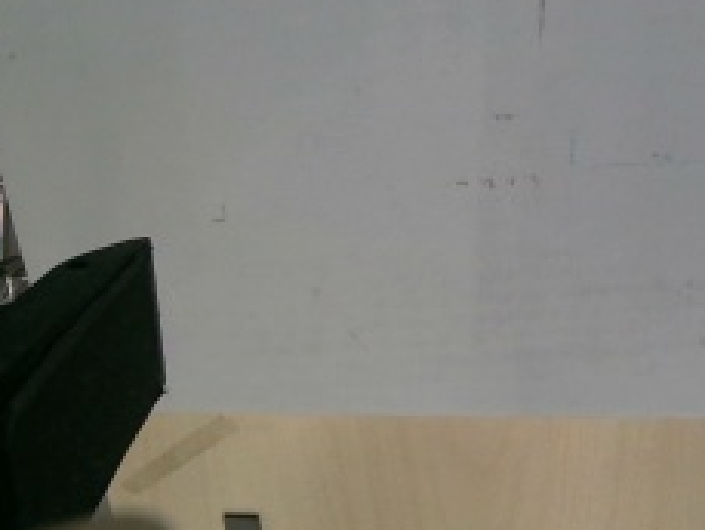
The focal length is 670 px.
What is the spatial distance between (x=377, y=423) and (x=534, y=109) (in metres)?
0.18

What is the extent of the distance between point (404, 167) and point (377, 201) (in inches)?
0.75

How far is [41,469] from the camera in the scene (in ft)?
0.22

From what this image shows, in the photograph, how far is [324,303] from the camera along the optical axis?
1.006ft

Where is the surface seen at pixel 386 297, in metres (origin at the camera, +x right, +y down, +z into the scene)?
(0.015, 0.014, 0.301)

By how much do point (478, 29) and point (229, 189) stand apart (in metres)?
0.12

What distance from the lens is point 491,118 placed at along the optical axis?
0.859ft

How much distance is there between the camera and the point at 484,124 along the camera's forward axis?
0.864 ft

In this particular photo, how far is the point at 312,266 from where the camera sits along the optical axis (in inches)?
11.79

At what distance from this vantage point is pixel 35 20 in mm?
271

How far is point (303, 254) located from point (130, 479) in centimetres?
18.7

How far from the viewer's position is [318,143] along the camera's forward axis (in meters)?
0.28

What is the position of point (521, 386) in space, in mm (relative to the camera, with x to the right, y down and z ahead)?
(79, 56, 310)

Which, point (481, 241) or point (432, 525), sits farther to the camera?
point (432, 525)

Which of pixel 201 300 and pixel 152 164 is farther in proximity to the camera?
pixel 201 300

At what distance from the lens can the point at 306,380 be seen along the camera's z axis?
32.5cm

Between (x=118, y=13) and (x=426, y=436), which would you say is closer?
(x=118, y=13)

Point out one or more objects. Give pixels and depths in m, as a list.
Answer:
- white sheet (426, 93): 0.261 m
